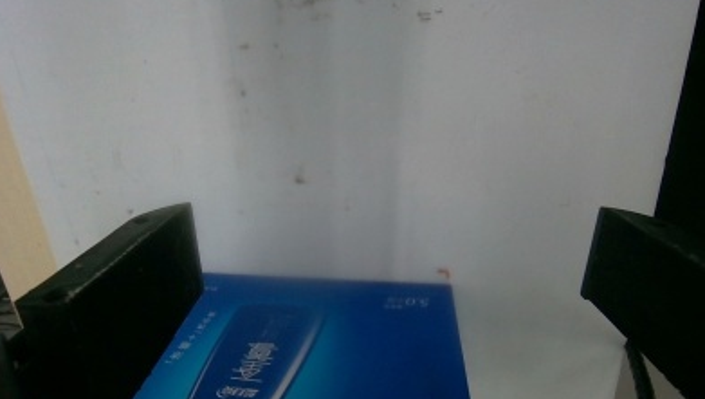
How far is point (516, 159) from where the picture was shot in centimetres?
27.8

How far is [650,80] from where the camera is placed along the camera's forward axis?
251 millimetres

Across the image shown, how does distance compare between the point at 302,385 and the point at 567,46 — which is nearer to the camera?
the point at 302,385

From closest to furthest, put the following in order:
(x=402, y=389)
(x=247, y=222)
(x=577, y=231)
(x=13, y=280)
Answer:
(x=402, y=389), (x=577, y=231), (x=247, y=222), (x=13, y=280)

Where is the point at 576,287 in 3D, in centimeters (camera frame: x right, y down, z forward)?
(17.4, 6.9, 30.3)

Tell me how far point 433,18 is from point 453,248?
0.166 m

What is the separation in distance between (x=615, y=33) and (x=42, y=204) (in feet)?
1.525

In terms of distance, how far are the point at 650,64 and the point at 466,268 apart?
0.599 feet

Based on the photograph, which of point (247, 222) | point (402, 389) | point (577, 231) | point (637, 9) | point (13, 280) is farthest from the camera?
point (13, 280)

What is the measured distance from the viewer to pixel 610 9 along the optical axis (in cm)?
24.1

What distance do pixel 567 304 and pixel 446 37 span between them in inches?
8.85

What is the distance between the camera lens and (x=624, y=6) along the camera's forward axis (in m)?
0.240

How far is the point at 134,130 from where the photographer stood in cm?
31.1

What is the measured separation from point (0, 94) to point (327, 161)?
0.273 metres

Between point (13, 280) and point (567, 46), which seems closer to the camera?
point (567, 46)

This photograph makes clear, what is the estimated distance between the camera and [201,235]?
333mm

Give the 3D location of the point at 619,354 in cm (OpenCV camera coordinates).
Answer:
(21.9, 12.7, 31.7)

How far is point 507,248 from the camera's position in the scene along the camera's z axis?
300mm

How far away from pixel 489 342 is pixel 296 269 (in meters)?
0.174

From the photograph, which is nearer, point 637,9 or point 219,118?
point 637,9

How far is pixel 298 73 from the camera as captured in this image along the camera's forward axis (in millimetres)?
279

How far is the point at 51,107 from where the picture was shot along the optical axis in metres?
0.314

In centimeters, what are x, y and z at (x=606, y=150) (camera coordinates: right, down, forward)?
(17.5, -3.3, 26.8)
